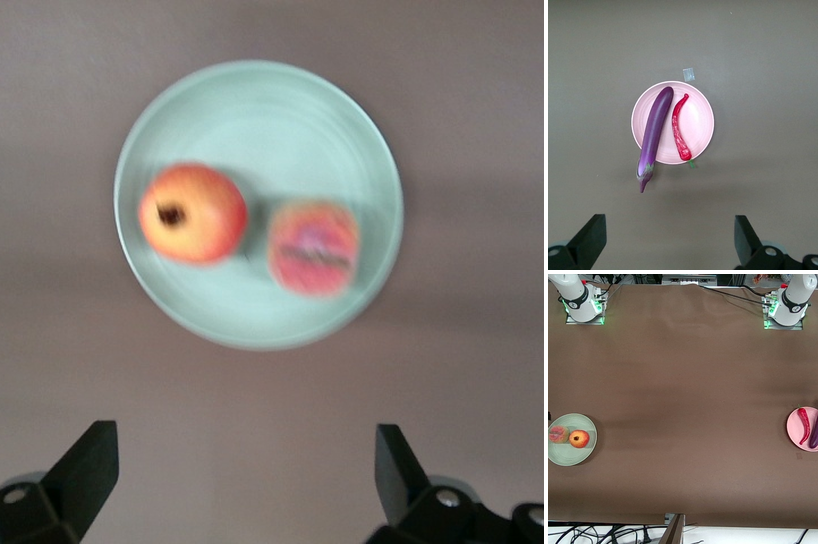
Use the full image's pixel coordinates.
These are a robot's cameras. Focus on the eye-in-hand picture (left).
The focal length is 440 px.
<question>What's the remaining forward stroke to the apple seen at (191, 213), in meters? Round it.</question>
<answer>0.14 m</answer>
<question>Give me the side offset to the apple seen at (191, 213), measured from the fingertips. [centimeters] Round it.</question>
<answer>5 cm to the left</answer>
